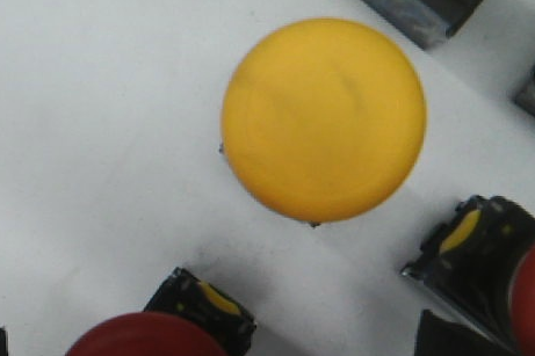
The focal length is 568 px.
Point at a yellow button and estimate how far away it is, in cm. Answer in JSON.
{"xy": [325, 118], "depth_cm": 10.5}
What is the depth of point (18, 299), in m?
0.187
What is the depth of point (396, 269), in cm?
17.9
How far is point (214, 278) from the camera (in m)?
0.183
